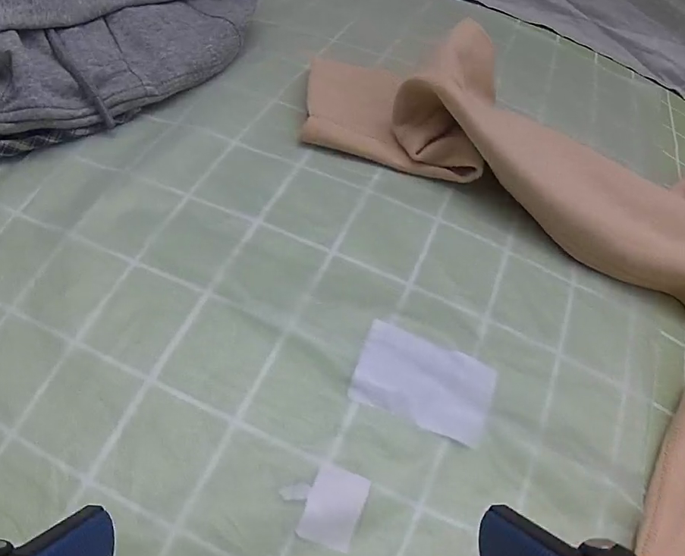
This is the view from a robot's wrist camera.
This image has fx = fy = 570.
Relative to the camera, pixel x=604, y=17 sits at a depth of 45.9cm.
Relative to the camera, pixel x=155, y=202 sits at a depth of 26.1cm.
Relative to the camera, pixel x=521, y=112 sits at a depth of 35.8cm.
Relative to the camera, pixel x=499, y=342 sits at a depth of 24.1cm.
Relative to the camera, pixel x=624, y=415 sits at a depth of 22.9cm.
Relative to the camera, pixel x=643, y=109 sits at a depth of 40.8cm.
